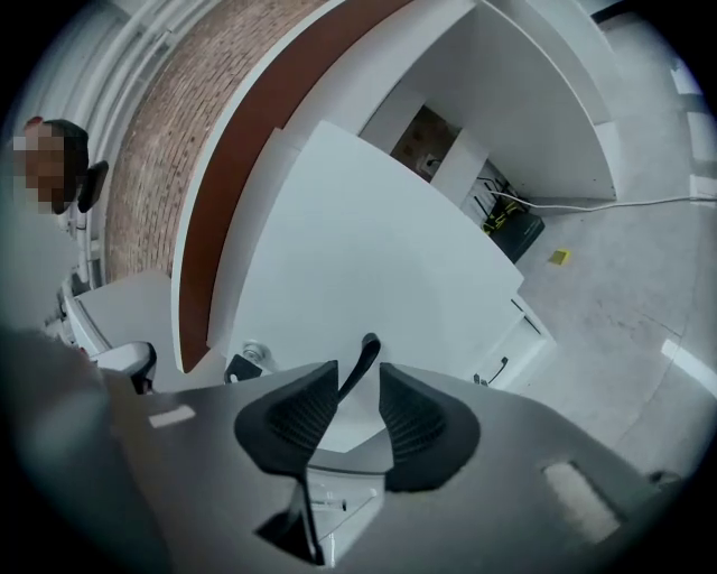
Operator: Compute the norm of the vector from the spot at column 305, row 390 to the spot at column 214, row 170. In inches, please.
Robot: 6.8 inches
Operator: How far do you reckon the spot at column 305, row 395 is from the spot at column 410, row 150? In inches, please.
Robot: 33.7 inches
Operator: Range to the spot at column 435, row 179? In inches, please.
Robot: 21.3 inches
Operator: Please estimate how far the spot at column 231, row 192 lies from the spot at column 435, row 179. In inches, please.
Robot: 25.4 inches
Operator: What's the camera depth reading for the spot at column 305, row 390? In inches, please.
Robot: 2.8 inches
